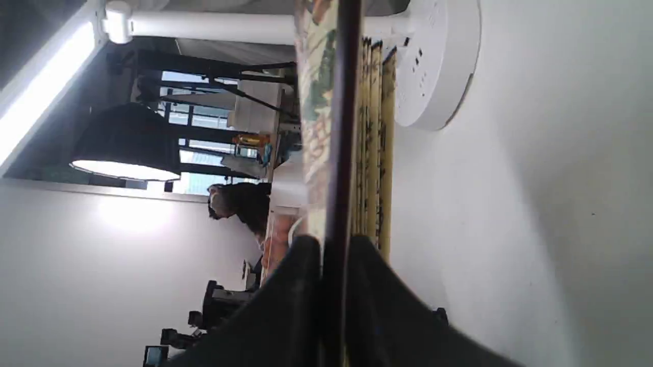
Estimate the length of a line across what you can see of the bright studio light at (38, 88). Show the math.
Physical size ≈ 2.0 cm
Edge pixels: (30, 82), (53, 100)
Size in the image = √((53 − 30)² + (100 − 82)²) = 29 px
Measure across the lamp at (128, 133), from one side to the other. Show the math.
Physical size ≈ 59.7 cm
Edge pixels: (124, 178), (131, 103)
Size in the image = √((131 − 124)² + (178 − 103)²) = 75 px
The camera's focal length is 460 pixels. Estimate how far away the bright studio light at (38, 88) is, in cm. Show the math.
Depth = focal length × physical size ÷ size in the image = 460 × 2.0 ÷ 29 = 31.7 cm
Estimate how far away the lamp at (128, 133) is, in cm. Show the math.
Depth = focal length × physical size ÷ size in the image = 460 × 59.7 ÷ 75 = 366.2 cm
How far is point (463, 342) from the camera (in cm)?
6.8
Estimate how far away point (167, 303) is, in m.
3.558
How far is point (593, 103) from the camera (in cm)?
26.5
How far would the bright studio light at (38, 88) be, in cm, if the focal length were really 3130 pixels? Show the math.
Depth = focal length × physical size ÷ size in the image = 3130 × 2.0 ÷ 29 = 215.9 cm
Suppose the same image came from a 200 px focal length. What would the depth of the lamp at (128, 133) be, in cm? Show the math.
Depth = focal length × physical size ÷ size in the image = 200 × 59.7 ÷ 75 = 159.2 cm
